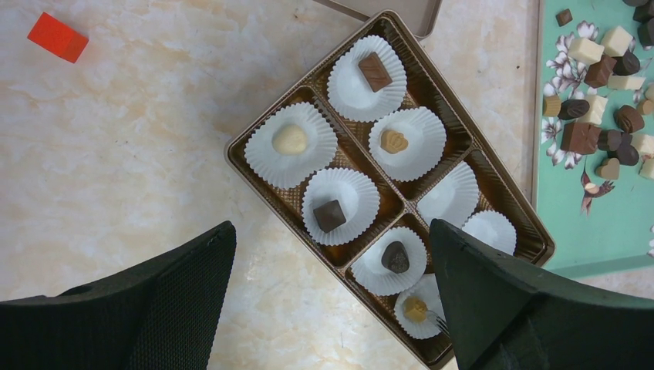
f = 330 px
**Determine whether the red block seen at x=57, y=36 must move left or right to become horizontally centred in the image.**
Right

**The gold-brown chocolate box seen at x=349, y=155 is the goal: which vertical direction on screen gets the red block seen at x=57, y=36 there?**
Down

**right or left: where does the red block seen at x=57, y=36 have to go to get to the gold-brown chocolate box seen at x=349, y=155?**
Right

**So if the arm pushes the gripper 300 mm forward, do the fingertips end up past the red block seen at x=57, y=36 or not?**
Yes

**Quick check: if the gripper pushes 300 mm straight ahead, do the fingertips stop short of the gold-brown chocolate box seen at x=349, y=155?**
No

